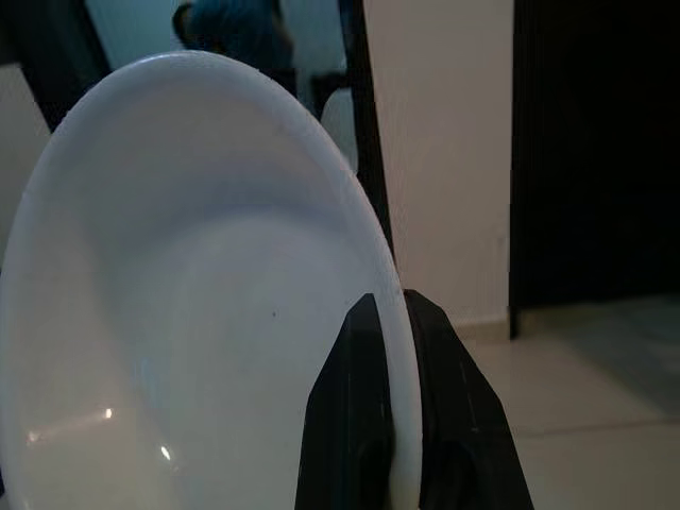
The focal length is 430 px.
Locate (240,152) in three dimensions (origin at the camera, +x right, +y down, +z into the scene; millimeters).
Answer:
(-25, -24, 106)

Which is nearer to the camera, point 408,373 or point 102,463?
point 408,373

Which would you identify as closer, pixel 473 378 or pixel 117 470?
pixel 473 378

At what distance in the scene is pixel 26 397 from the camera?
0.440ft

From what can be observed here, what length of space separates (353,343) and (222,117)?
61 millimetres

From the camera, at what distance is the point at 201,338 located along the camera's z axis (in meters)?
0.133

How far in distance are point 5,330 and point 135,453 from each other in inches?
2.19

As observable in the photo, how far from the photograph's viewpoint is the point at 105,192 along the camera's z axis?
0.127 metres

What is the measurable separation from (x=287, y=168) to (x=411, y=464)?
6.8 cm

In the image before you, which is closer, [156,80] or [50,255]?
[156,80]

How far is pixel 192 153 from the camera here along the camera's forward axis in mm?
114

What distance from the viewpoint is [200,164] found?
116mm

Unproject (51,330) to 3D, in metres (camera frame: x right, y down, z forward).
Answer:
(-0.094, 0.026, 0.138)

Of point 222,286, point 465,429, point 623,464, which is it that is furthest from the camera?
point 623,464

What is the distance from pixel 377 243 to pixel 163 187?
3.17 inches

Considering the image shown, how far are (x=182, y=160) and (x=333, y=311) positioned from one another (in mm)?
58

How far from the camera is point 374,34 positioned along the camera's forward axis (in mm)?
846

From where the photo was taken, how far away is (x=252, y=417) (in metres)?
0.122

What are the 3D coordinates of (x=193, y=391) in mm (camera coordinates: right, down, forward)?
(-46, 45, 134)

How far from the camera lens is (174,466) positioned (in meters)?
0.135

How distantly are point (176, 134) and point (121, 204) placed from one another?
0.036 m

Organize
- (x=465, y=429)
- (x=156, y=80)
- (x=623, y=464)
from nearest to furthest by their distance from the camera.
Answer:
(x=465, y=429)
(x=156, y=80)
(x=623, y=464)

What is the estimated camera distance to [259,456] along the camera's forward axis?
12.1cm
